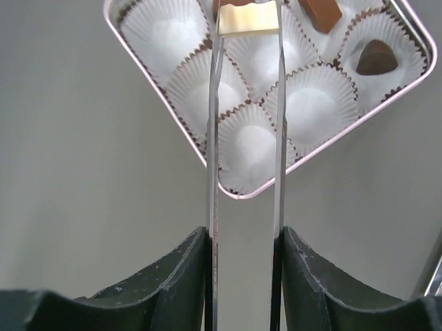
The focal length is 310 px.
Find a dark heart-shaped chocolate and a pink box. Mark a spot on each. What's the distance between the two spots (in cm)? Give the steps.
Dark heart-shaped chocolate: pixel (376, 59), depth ≈ 24.0 cm
Pink box: pixel (237, 191), depth ≈ 22.7 cm
Offset in the image plane ≈ 15.0 cm
Depth offset = 24.0 - 22.7 = 1.3 cm
Straight-line distance = sqrt(offset in the image plane^2 + depth offset^2) = sqrt(15.0^2 + 1.3^2) = 15.1 cm
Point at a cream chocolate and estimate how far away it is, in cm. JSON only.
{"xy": [246, 19], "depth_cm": 12.7}
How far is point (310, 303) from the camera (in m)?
0.08
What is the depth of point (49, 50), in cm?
28.2
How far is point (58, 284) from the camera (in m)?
0.28
